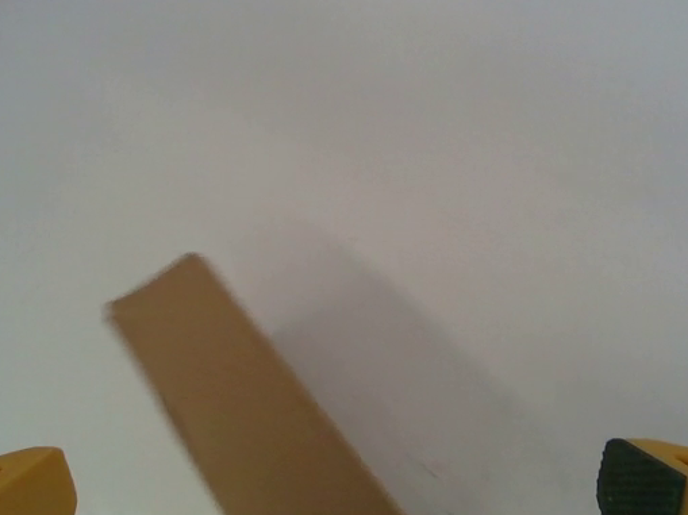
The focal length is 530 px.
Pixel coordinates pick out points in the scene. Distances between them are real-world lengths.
Judging from the image, how far is the spot at 464,165 from the spot at 487,360?
About 12.1 cm.
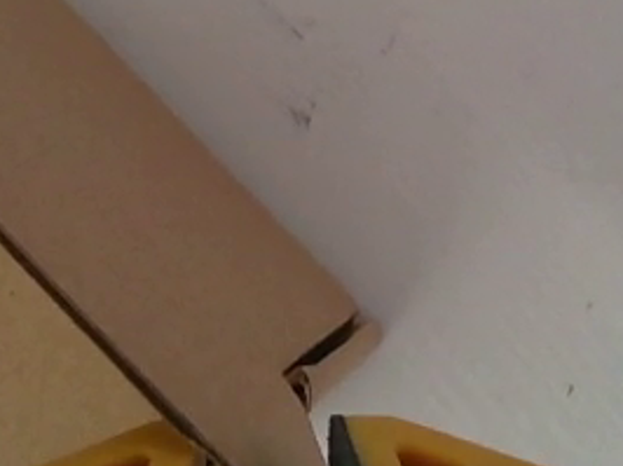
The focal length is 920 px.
Judging from the image, how far is the spot at 319,244 from the spot at 563,392?
About 6.3 cm.
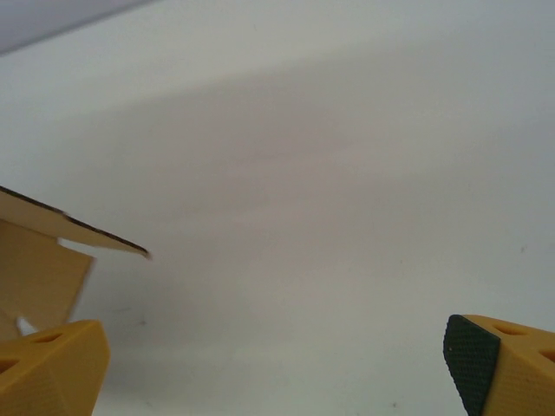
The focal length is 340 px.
Judging from the image, how far is the spot at 172,37 from the spot at 236,150?
About 21.0 cm.
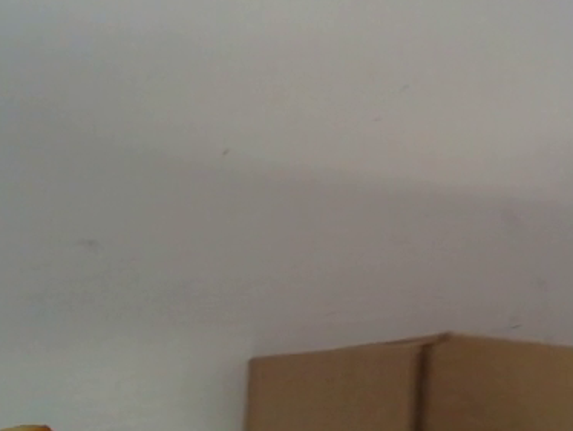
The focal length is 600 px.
Judging from the image, how far is the spot at 373,34 from the spot at 130,97?
About 9.7 cm.
